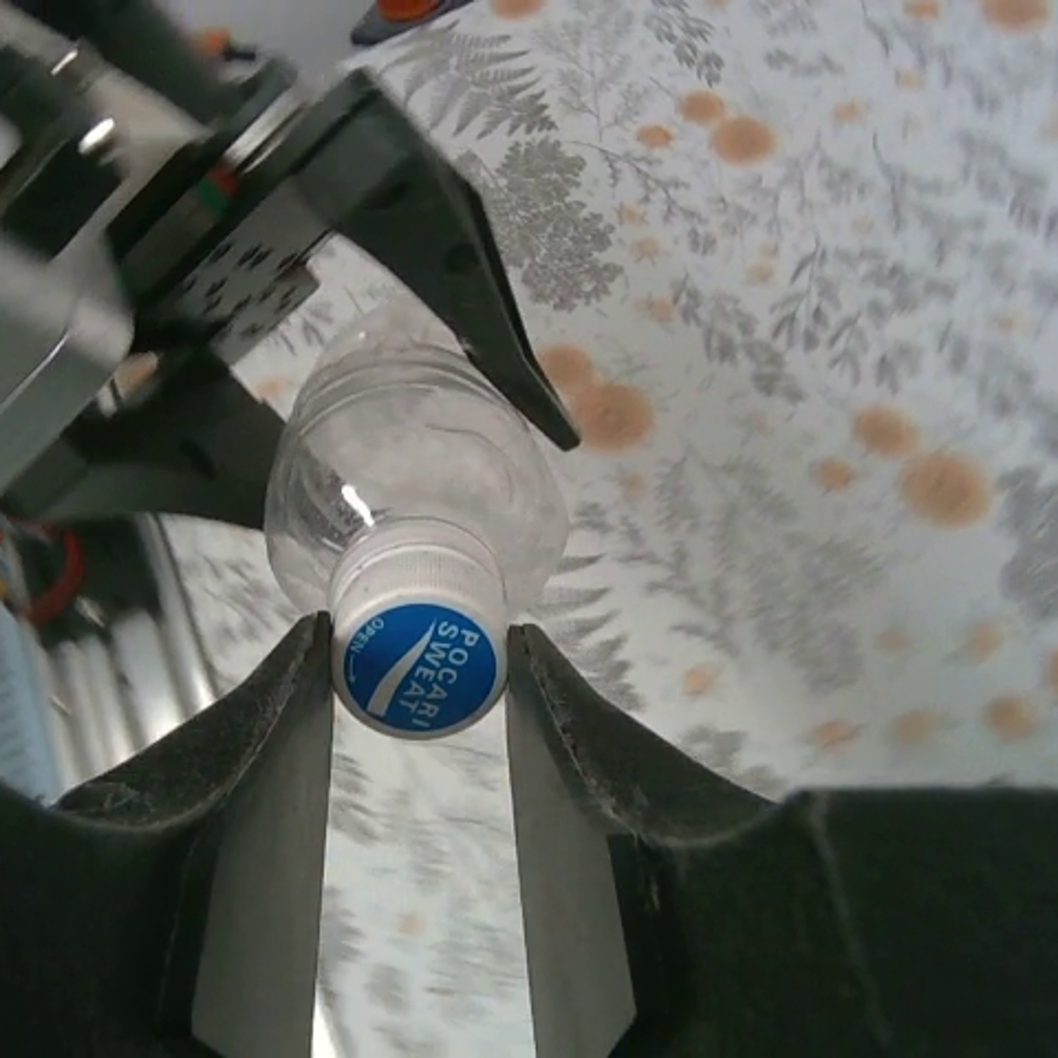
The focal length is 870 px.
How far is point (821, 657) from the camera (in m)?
0.413
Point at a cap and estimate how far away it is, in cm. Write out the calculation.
Location: (417, 585)
Edge pixels: (418, 521), (418, 737)
Size in pixels = 737 − 521 = 216 px
Actual size ≈ 3.8 cm
Depth = focal length × actual size / size in pixels = 870 × 3.8 / 216 = 15.3 cm
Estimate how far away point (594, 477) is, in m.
0.471
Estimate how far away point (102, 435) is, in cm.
19.4
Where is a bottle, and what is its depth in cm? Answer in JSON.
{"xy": [417, 516], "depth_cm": 16.4}
